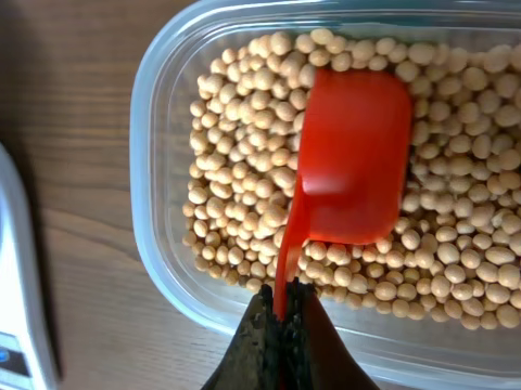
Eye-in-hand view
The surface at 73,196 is 0 cm above the table.
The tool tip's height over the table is 10 cm.
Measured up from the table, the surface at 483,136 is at 5 cm.
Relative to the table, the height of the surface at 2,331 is 2 cm.
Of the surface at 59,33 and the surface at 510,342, the surface at 59,33 is lower.
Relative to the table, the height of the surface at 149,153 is 7 cm.
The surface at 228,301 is 6 cm above the table.
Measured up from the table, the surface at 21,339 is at 2 cm.
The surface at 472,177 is 5 cm above the table.
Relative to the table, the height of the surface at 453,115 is 5 cm.
